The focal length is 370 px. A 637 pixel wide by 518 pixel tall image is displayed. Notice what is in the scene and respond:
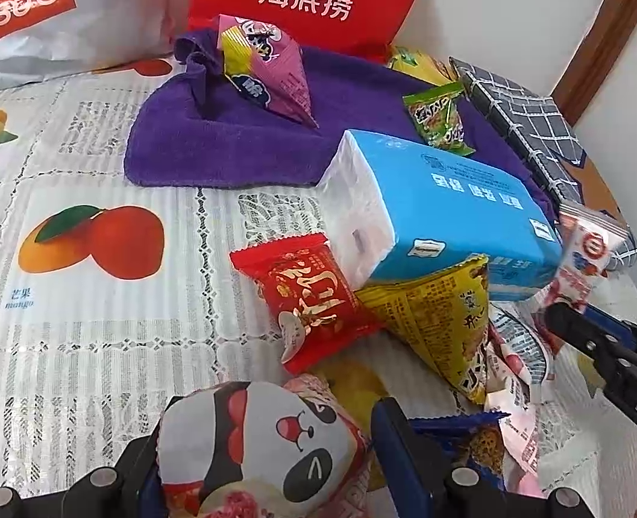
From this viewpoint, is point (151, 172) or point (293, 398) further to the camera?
point (151, 172)

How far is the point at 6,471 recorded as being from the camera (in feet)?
0.288

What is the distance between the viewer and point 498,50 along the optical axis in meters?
0.527

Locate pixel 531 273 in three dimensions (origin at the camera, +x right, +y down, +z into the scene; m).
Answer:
(0.139, 0.005, 0.214)

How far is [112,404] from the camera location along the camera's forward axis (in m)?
0.125

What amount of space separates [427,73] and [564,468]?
454 mm

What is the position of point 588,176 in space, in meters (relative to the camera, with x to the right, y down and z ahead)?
(0.434, -0.148, 0.468)

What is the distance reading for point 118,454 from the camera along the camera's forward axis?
11.3cm

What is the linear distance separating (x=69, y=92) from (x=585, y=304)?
16.56 inches

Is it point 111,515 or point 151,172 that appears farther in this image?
point 151,172

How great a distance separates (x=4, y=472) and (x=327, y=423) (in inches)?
5.21

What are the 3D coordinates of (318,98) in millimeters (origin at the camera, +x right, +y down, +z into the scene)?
(3, -160, 344)

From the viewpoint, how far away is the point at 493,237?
0.617 feet

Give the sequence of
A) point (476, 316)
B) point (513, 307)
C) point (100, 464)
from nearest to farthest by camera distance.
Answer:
point (100, 464), point (476, 316), point (513, 307)

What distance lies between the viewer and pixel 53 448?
0.340 ft

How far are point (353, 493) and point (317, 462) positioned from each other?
34 millimetres

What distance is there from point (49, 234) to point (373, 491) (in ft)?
0.682

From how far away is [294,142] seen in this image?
0.221 metres

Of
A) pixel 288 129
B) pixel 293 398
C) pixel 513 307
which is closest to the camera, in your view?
pixel 293 398

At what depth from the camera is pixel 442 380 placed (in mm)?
187

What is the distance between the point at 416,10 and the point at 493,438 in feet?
1.830

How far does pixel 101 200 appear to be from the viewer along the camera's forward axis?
0.619ft

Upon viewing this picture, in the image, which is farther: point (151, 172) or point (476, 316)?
point (151, 172)
